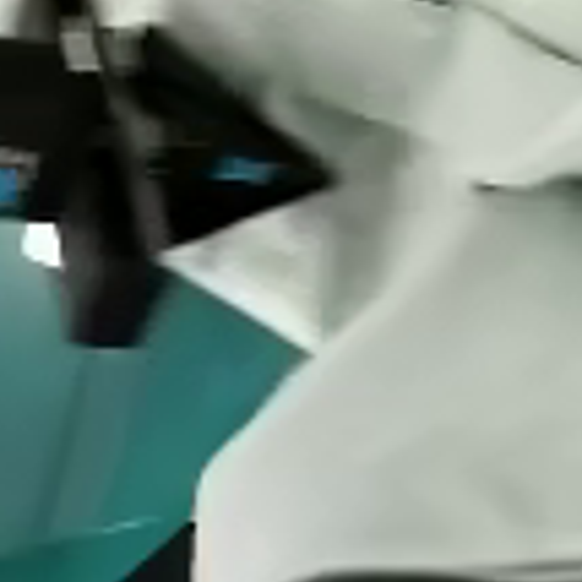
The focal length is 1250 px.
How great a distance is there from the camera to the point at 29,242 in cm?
54.7

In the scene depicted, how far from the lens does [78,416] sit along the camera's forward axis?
53.6cm

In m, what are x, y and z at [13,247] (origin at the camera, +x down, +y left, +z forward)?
(-0.020, 0.125, 0.557)

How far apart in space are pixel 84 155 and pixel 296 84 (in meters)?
0.085

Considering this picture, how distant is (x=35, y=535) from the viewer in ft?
1.835

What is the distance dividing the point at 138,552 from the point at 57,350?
0.096 meters

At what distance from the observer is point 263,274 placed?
437 millimetres

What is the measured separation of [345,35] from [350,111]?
24 millimetres

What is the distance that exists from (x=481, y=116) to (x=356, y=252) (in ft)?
0.206

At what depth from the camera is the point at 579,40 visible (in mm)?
357

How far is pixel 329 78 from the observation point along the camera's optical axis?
16.08 inches

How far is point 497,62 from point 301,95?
71 mm

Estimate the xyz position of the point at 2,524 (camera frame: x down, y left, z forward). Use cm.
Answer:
(11.0, 13.6, 57.3)

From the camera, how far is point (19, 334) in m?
0.559

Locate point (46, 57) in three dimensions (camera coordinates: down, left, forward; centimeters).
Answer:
(-6.8, 7.1, 36.2)

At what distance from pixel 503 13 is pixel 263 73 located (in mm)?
85

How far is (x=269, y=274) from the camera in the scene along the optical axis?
43.5 centimetres

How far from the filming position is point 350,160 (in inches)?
16.17

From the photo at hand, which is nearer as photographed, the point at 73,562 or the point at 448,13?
the point at 448,13

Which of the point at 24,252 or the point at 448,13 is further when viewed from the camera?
the point at 24,252
